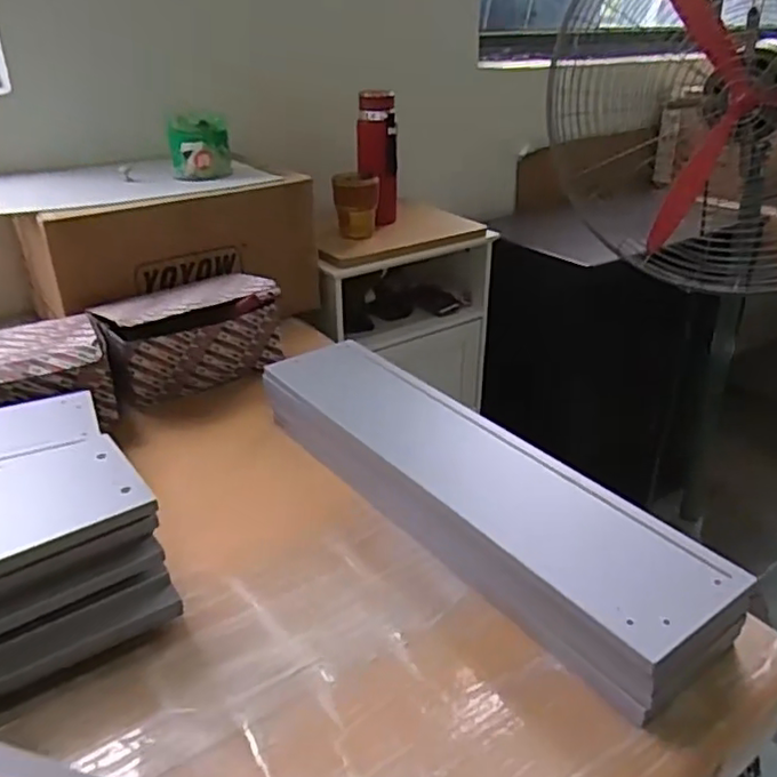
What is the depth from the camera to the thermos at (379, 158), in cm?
137.4
